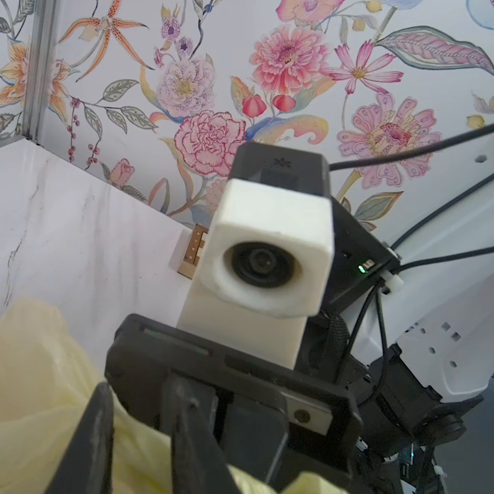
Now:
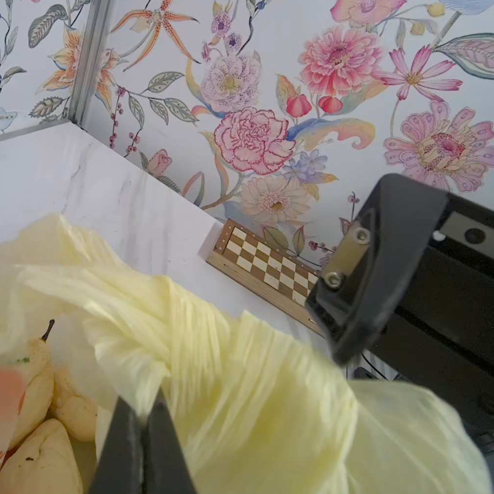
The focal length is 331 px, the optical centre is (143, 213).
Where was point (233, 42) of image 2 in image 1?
[184, 46]
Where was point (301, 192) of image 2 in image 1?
hidden
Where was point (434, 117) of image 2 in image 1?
[381, 108]
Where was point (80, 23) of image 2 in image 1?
[25, 35]
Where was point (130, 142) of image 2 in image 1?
[90, 154]
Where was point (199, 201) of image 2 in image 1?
[165, 208]
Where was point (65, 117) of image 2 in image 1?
[18, 133]
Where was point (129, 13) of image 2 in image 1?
[75, 21]
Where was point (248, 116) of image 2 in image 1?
[206, 120]
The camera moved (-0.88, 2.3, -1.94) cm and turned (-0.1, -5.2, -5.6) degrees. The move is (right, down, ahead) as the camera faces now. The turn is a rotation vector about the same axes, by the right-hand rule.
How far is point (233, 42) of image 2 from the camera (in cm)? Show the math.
Match in image 1: (184, 46)
Lens distortion: small, but non-square pixels can throw off triangulation
Estimated depth ≈ 64.4 cm
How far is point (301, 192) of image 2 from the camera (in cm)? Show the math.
Match in image 1: hidden, so can't triangulate
Estimated depth ≈ 67.9 cm
